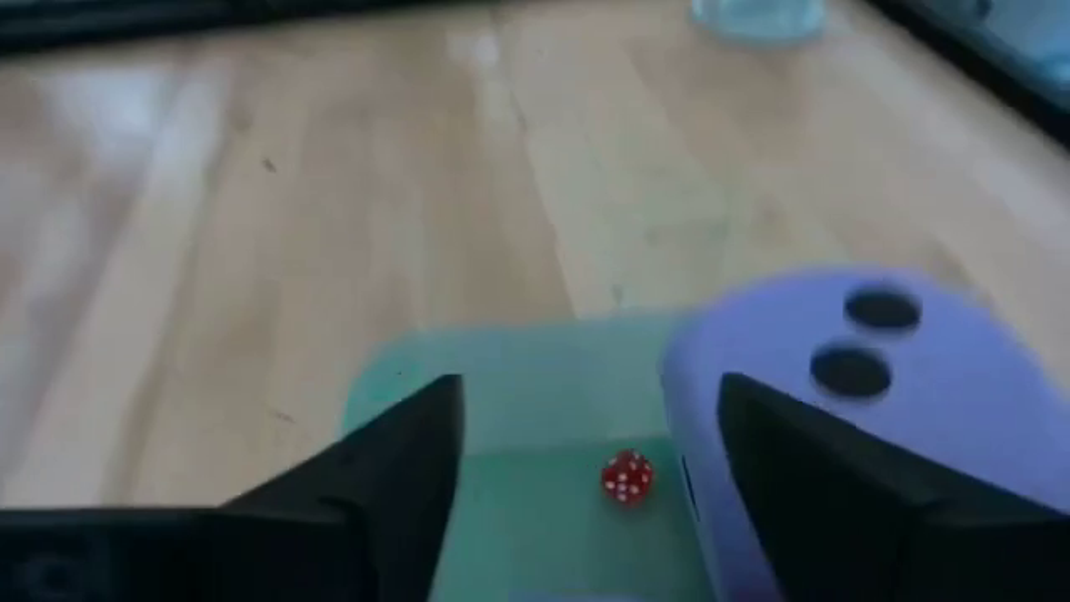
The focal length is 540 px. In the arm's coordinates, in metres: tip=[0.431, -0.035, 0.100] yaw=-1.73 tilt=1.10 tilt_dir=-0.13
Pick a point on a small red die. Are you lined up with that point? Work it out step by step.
Small red die: pixel (629, 470)
Spot straight below the gripper: (587, 548)
Error right in the picture ≈ 0.016 m
Error up in the picture ≈ 0.025 m
Picture right, in the arm's axes = (cos(yaw), sin(yaw)) = (cos(-1.73), sin(-1.73)) = (-0.159, -0.987)
Picture up, in the arm's axes = (-sin(yaw), cos(yaw)) = (0.987, -0.159)
Move = error right * picture right + error up * picture up = 0.016 * (-0.159, -0.987) + 0.025 * (0.987, -0.159) = (0.022, -0.020) m
Goal = tip + move = (0.431, -0.035) + (0.022, -0.020) = (0.453, -0.055) m
Length of the move = sqrt(0.022^2 + (-0.020)^2) = 0.030 m
Lined up (within 0.02 m)? 0.030 >= 0.02, so no
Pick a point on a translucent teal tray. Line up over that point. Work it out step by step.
Translucent teal tray: pixel (562, 395)
Spot straight below the gripper: (587, 548)
Error right in the picture ≈ -0.006 m
Error up in the picture ≈ 0.058 m
Picture right, in the arm's axes = (cos(yaw), sin(yaw)) = (cos(-1.73), sin(-1.73)) = (-0.159, -0.987)
Picture up, in the arm's axes = (-sin(yaw), cos(yaw)) = (0.987, -0.159)
Move = error right * picture right + error up * picture up = -0.006 * (-0.159, -0.987) + 0.058 * (0.987, -0.159) = (0.058, -0.003) m
Goal = tip + move = (0.431, -0.035) + (0.058, -0.003) = (0.489, -0.038) m
Length of the move = sqrt(0.058^2 + (-0.003)^2) = 0.058 m
Lined up to begin with (within 0.02 m)? 0.058 >= 0.02, so no
